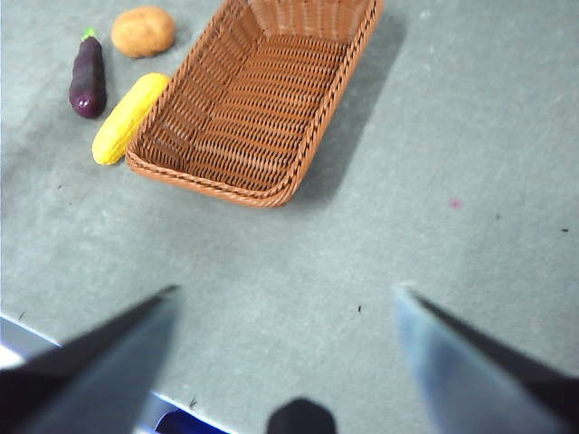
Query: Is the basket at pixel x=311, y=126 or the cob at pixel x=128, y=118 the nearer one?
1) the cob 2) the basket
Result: 2
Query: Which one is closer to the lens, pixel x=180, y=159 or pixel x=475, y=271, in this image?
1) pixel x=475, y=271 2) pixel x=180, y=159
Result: 1
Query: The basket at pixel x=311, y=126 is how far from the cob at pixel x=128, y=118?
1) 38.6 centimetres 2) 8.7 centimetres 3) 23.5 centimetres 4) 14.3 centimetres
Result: 3
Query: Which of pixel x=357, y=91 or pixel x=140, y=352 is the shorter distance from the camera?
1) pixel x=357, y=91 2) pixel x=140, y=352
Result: 2
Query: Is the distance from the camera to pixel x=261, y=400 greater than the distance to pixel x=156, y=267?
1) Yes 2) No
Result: 2
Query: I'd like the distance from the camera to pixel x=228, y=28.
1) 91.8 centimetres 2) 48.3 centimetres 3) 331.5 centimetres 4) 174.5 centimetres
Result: 2
